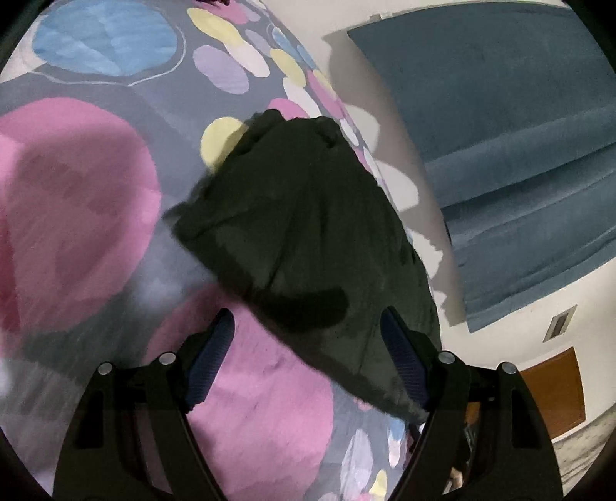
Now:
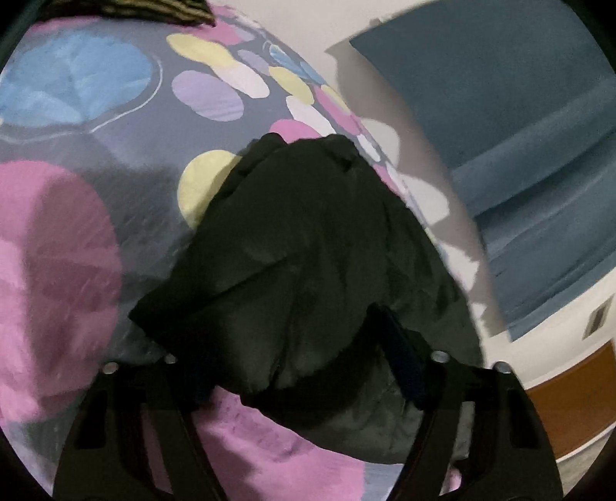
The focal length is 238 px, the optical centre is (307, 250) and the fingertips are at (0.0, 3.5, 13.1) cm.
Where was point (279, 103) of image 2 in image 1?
[277, 84]
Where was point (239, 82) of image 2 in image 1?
[245, 60]
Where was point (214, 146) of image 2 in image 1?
[226, 114]
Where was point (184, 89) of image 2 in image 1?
[202, 61]
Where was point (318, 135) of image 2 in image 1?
[309, 116]
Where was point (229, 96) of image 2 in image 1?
[237, 72]
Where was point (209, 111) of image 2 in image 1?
[222, 83]
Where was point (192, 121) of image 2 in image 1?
[209, 89]
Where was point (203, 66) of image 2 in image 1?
[217, 42]
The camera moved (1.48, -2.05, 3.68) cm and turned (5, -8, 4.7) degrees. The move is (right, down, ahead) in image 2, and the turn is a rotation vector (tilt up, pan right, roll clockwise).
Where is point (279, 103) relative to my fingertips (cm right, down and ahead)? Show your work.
Match in image 1: (277, 84)
Lens distortion: too large to triangulate
Depth by eye ≈ 26.1 cm
Right of the camera ≈ -3.5 cm
Down from the camera ≈ -18.8 cm
From the fingertips = (right, down, depth) - fingertips = (-3.5, -18.8, 26.1) - (0.0, 3.5, 13.1) = (-3.5, -22.3, 13.0) cm
Would closing now pinch that exact spot? no
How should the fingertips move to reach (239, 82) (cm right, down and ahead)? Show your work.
Match in image 1: (245, 60)
Lens distortion: too large to triangulate
Depth by eye ≈ 21.3 cm
Right of the camera ≈ -7.8 cm
Down from the camera ≈ -19.3 cm
From the fingertips = (right, down, depth) - fingertips = (-7.8, -19.3, 21.3) - (0.0, 3.5, 13.1) = (-7.8, -22.8, 8.2) cm
Would closing now pinch that exact spot? no
